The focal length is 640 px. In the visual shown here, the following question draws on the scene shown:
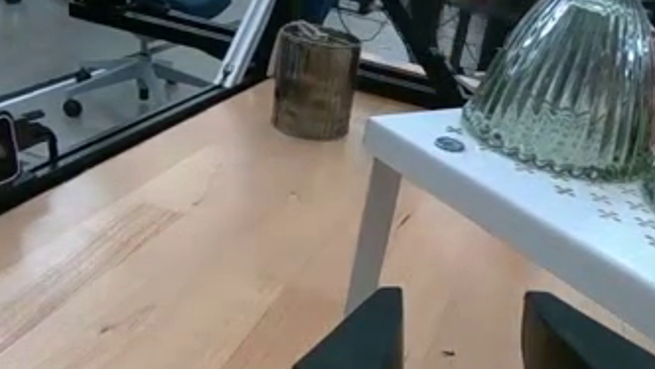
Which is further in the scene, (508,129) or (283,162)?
(283,162)

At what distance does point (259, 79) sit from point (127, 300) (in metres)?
0.437

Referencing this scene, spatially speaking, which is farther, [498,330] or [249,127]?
[249,127]

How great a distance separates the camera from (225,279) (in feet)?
1.278

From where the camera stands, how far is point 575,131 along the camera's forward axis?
185 mm

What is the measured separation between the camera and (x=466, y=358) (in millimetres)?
347

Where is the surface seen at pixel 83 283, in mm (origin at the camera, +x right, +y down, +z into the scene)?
(-133, 55, 371)

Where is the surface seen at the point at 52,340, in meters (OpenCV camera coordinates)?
(-0.133, 0.076, 0.326)

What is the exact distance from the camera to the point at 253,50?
2.428ft

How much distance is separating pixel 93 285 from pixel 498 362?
229 millimetres

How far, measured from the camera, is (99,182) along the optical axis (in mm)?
480

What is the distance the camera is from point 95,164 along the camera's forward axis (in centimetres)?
51.3

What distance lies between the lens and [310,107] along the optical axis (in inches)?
23.83

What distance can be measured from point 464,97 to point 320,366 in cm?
68.5

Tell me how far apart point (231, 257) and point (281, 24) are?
16.88 inches

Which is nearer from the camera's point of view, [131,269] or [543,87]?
[543,87]

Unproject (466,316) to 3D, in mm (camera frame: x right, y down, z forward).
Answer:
(86, 81, 382)

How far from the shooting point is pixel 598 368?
0.071 metres

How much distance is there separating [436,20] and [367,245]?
0.330 metres

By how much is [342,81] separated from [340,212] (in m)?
0.168

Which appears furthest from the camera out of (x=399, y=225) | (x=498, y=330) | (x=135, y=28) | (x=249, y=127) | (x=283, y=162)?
(x=135, y=28)

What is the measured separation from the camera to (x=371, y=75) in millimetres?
777

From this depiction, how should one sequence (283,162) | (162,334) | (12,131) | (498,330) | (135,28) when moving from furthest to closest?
(135,28), (283,162), (12,131), (498,330), (162,334)
